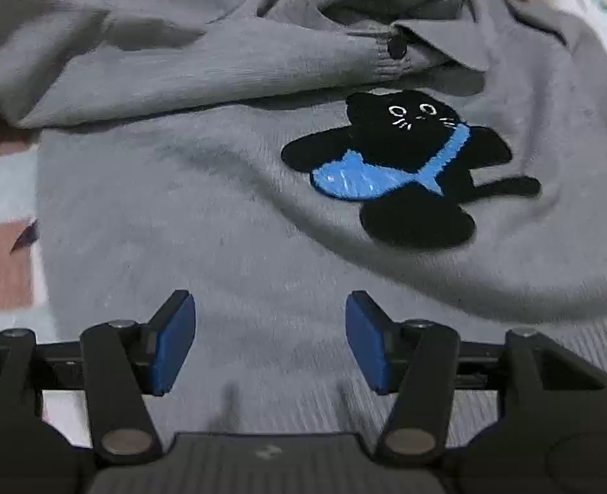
Q: What's the as-the-crow-flies distance from point <42, 322> to point <381, 291>? Answer in millimetres. Answer in JSON.
A: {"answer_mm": 237}
Q: Depth estimate for point <411, 483>, please. Answer in millimetres. Answer in JSON.
A: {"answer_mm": 57}
Q: Judging from the image, how far is point <90, 281> from point <411, 483>? Answer in millimetres. Answer in JSON.
A: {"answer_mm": 300}
